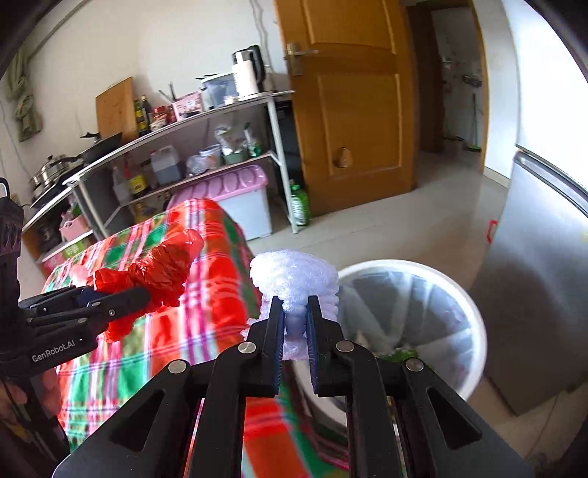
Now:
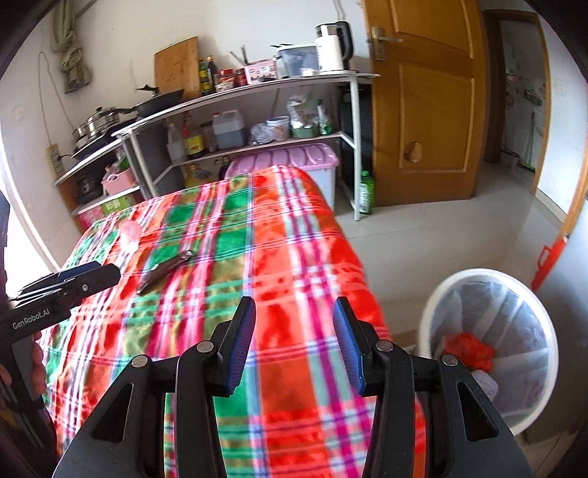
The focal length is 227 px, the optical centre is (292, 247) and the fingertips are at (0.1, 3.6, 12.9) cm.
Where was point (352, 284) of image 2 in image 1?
[220, 293]
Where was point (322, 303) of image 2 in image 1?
[194, 311]
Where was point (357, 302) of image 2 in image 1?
[220, 307]
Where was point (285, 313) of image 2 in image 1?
[170, 321]
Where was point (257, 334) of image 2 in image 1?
[151, 337]
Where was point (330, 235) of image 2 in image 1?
[213, 256]
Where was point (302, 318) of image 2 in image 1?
[180, 323]
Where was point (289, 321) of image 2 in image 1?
[171, 326]
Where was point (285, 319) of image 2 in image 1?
[169, 325]
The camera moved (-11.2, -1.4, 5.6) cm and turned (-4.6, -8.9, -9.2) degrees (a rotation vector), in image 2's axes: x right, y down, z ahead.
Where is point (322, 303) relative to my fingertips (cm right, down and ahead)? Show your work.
In image 1: (194, 311)
Lens distortion: too large to triangulate
Estimated depth ≈ 20.2 cm
Right of the camera ≈ 2.7 cm
Down from the camera ≈ 5.2 cm
Offset = (right, down, depth) - fingertips = (2.7, 5.2, 20.2) - (0.1, 3.6, 12.9) = (2.6, 1.6, 7.3) cm
Would closing now pinch that exact spot? no
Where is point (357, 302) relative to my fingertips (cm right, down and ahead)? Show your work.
In image 1: (220, 307)
Lens distortion: too large to triangulate
Estimated depth ≈ 20.0 cm
Right of the camera ≈ 6.0 cm
Down from the camera ≈ 5.1 cm
Offset = (right, down, depth) - fingertips = (6.0, 5.1, 20.0) - (0.1, 3.6, 12.9) = (5.9, 1.5, 7.1) cm
Would closing now pinch that exact spot? no
